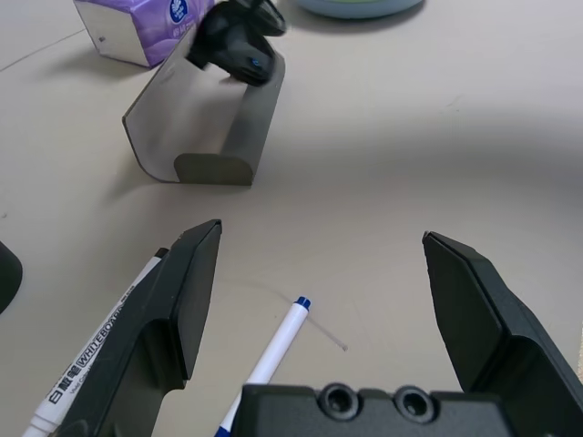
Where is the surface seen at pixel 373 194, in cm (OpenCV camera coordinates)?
(6.0, -1.9, 25.8)

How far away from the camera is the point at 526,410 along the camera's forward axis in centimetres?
7.5

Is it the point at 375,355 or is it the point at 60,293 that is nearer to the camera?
the point at 375,355

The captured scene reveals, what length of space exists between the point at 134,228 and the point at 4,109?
0.822 feet

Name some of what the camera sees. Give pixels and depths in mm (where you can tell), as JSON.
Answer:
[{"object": "open case", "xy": [214, 127], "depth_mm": 319}, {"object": "black-capped marker", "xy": [91, 350]}]

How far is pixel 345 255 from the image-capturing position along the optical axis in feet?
0.744

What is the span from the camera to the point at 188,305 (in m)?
0.089

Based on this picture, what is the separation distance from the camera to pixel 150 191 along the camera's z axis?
0.904 feet

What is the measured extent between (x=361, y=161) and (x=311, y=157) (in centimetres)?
4.0

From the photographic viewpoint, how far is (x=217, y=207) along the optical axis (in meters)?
0.261

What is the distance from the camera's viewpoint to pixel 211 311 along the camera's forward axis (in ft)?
0.685

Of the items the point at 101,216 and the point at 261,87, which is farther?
the point at 261,87

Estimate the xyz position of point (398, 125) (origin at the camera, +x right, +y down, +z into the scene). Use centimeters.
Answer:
(9.2, -8.2, 30.5)

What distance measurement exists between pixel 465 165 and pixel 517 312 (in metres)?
0.214

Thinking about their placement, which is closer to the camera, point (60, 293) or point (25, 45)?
point (60, 293)

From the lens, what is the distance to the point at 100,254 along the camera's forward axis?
0.791 feet

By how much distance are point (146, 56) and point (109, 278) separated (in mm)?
269

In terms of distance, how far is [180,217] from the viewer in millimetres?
257
